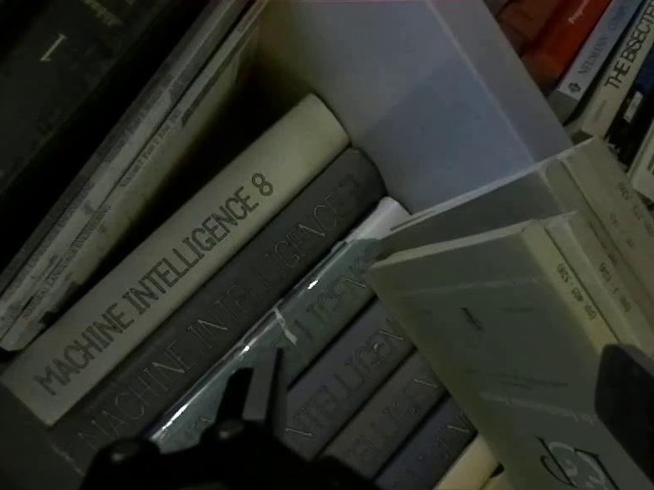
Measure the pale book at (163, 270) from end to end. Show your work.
Actual size ≈ 25.0 cm
Endpoints: (23, 401), (332, 115)
Apparent size = √((332 - 23)² + (401 - 115)²) = 421 px
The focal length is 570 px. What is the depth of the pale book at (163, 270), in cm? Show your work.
Depth = focal length · actual size / apparent size = 570 · 25.0 / 421 = 33.8 cm
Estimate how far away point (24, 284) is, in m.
0.275
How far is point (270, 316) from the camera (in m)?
0.352
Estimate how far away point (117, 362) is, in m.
0.332
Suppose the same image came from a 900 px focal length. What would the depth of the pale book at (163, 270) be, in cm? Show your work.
Depth = focal length · actual size / apparent size = 900 · 25.0 / 421 = 53.4 cm
